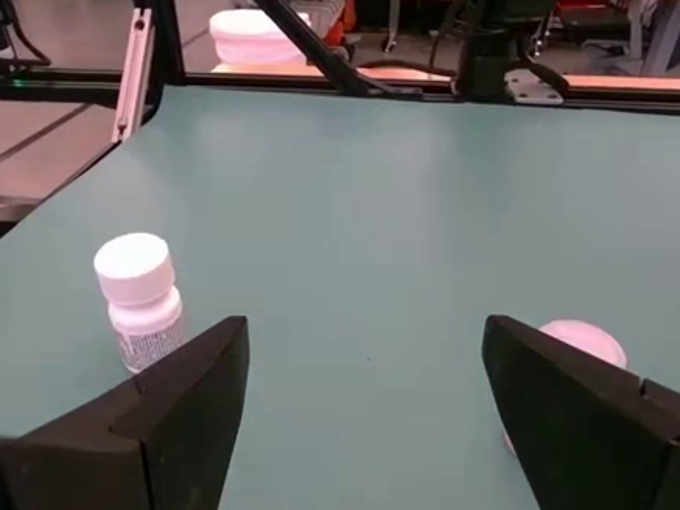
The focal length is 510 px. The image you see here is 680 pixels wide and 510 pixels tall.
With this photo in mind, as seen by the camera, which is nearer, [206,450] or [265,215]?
[206,450]

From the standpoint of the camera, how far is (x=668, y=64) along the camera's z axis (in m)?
2.350

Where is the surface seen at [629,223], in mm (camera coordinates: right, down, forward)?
(215, -24, 383)

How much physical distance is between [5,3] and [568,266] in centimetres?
67.7

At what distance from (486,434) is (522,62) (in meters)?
0.444

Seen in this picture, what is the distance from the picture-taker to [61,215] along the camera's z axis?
0.372m

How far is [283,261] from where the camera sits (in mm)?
334

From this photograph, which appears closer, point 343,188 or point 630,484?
point 630,484

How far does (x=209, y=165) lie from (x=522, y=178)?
27.3cm

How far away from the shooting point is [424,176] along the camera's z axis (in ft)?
1.426

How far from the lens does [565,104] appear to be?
1.844 ft

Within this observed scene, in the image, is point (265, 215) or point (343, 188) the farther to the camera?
point (343, 188)

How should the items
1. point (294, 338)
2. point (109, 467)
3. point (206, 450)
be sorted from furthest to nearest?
point (294, 338)
point (206, 450)
point (109, 467)

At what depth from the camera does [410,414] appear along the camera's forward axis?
0.786 ft

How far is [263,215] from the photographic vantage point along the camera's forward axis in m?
0.381

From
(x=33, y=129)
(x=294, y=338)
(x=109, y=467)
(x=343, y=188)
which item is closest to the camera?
(x=109, y=467)

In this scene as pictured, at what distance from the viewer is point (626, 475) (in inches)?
2.61

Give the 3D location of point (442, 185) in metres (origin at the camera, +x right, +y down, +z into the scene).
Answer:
(0.085, -0.058, 0.423)

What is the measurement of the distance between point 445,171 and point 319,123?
0.504 ft

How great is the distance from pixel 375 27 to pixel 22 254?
3.509 meters

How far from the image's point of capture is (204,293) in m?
0.306

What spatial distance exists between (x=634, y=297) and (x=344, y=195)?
21.2 cm

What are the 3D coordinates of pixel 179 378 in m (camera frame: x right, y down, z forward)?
(-0.024, 0.018, 0.074)
